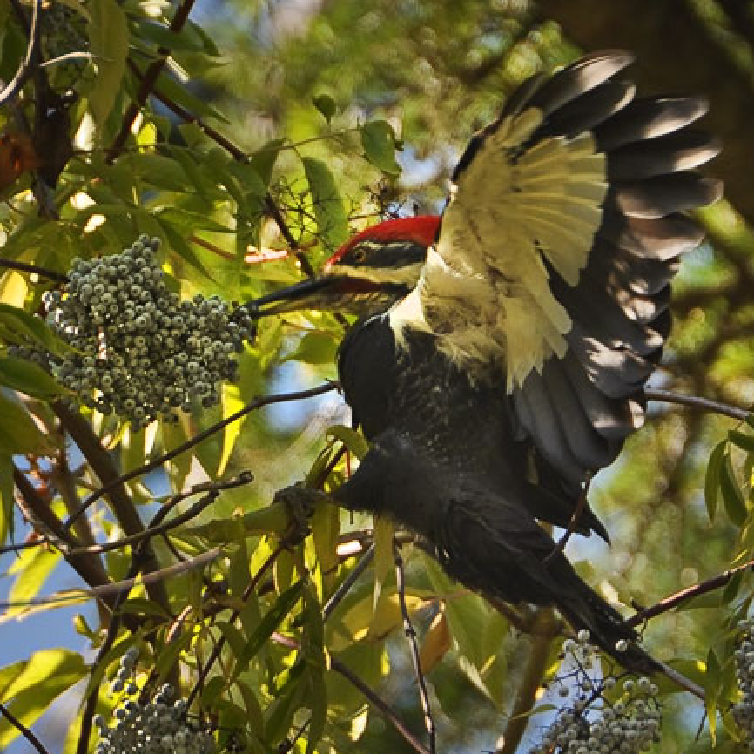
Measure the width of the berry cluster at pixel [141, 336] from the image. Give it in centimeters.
12 centimetres.
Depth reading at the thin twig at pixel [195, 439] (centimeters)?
182 centimetres.
